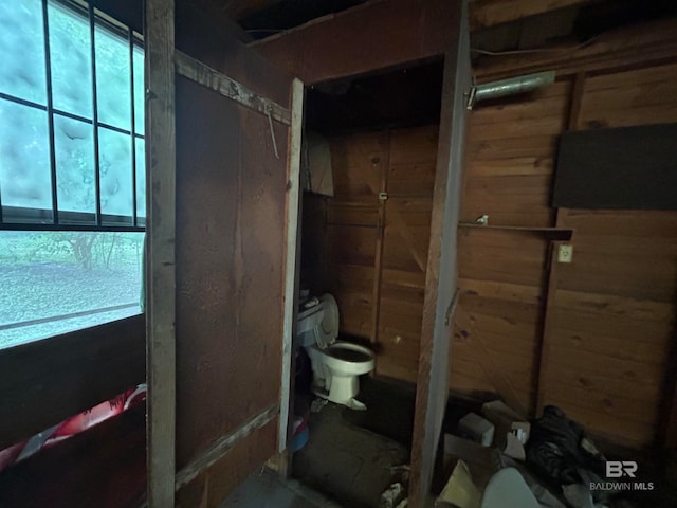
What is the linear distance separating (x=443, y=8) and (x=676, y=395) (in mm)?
2352

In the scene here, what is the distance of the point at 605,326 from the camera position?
5.47 feet

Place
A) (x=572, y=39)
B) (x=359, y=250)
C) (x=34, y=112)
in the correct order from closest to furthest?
(x=34, y=112)
(x=572, y=39)
(x=359, y=250)

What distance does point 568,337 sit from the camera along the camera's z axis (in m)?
1.75

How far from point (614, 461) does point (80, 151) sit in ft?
10.8

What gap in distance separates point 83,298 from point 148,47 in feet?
3.77

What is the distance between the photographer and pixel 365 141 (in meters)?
2.43

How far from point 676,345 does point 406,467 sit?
1.70 metres

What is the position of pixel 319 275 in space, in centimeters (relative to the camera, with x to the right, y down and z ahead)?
(-19, 22, 270)

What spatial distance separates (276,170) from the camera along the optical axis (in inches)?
43.6

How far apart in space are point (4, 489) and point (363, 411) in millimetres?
1841

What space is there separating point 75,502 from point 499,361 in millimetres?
2411

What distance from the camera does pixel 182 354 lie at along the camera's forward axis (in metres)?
0.81

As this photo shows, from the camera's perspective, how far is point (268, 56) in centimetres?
129

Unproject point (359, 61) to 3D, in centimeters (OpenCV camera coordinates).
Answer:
(8, -78, 108)

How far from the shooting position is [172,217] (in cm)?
73

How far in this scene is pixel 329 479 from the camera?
59.7 inches

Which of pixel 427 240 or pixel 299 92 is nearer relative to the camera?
pixel 299 92

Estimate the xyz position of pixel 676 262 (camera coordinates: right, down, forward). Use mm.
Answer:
(1927, 51, 1507)

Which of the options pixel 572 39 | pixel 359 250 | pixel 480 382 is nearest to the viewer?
pixel 572 39

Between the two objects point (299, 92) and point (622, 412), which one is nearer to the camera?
point (299, 92)

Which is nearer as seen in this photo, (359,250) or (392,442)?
(392,442)

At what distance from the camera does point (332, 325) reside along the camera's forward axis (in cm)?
238
